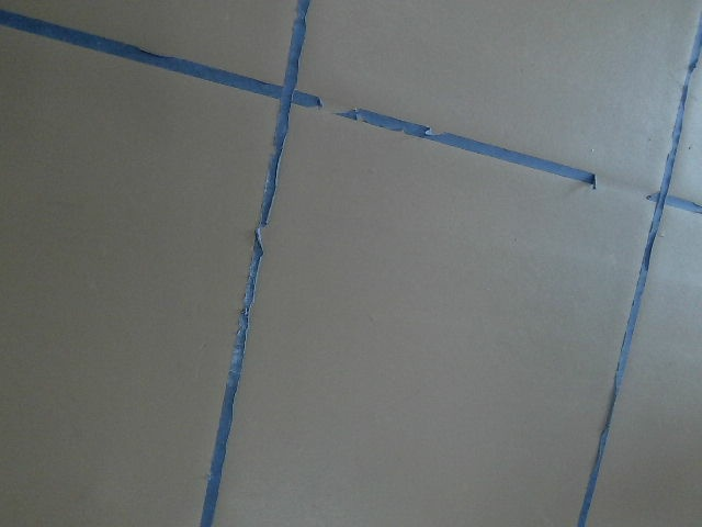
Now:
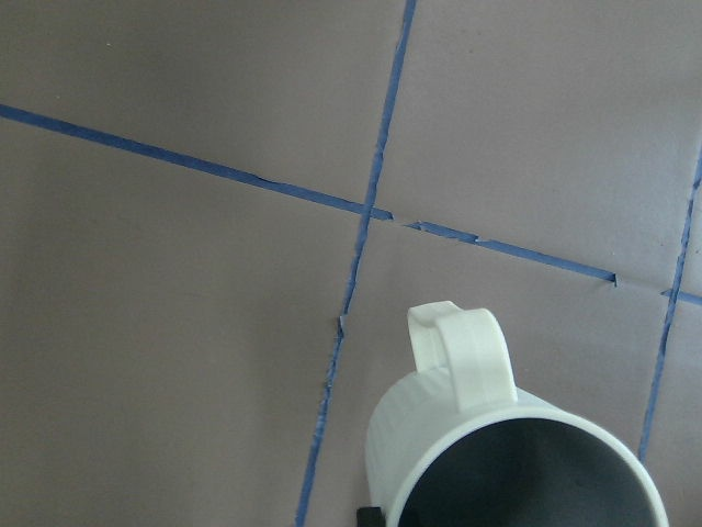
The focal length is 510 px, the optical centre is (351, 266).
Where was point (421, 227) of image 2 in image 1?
[358, 117]
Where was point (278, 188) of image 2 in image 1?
[165, 63]
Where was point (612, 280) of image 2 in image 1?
[590, 182]
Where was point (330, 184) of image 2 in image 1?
[236, 59]
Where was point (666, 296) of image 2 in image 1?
[652, 201]
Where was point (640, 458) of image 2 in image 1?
[616, 385]
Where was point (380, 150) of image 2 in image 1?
[300, 15]
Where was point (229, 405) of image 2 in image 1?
[123, 339]
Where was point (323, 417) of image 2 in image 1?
[240, 351]
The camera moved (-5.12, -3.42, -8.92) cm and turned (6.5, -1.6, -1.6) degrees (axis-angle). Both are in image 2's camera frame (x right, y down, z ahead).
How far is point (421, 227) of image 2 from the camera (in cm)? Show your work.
Same point in image 1: (358, 117)
Lens distortion: small
Corrected for the turn = (358, 117) rotated by (-6.5, 1.6, 1.6) degrees = (375, 178)
Shift in y = 178 − 227 = -49 px
Pixels from centre = 178 − 266 = -88 px
Depth = (focal length × move down − pixels from centre × move ahead) ÷ shift = (510 × (-3.42) − (-88) × (-8.92)) ÷ (-49) = (-1744.2 − 784.96) ÷ (-49) = -2529.16 ÷ (-49) = 51.6 cm
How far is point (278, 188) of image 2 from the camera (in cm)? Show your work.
Same point in image 1: (165, 63)
Lens distortion: small
Corrected for the turn = (165, 63) rotated by (-6.5, 1.6, 1.6) degrees = (192, 124)
Shift in x = 192 − 278 = -86 px
Pixels from centre = 192 − 351 = -159 px
Depth = (focal length × move right − pixels from centre × move ahead) ÷ shift = (510 × (-5.12) − (-159) × (-8.92)) ÷ (-86) = (-2611.2 − 1418.28) ÷ (-86) = -4029.48 ÷ (-86) = 46.9 cm
